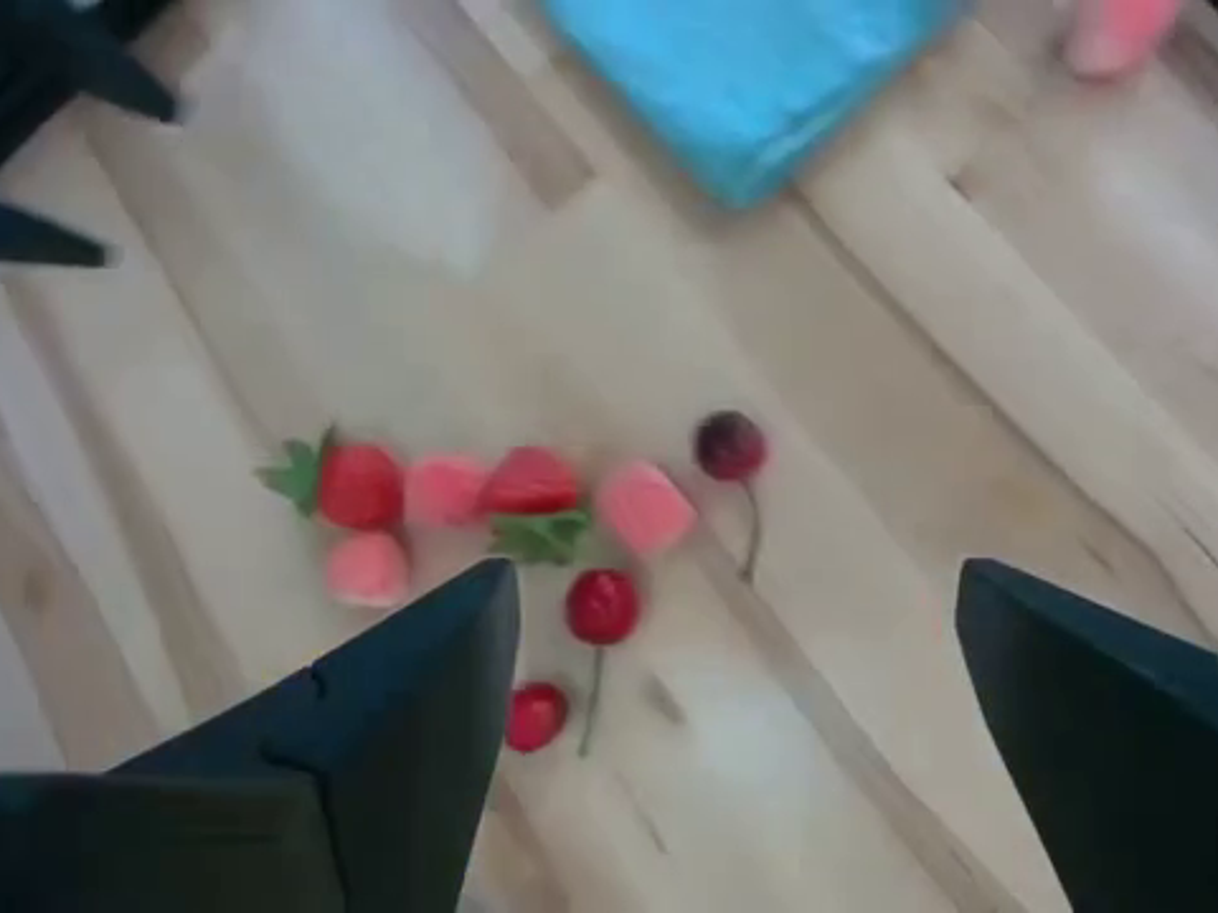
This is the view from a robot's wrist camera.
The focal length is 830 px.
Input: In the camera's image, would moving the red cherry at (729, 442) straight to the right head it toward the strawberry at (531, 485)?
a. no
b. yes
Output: a
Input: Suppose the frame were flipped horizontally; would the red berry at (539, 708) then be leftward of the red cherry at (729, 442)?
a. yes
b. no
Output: b
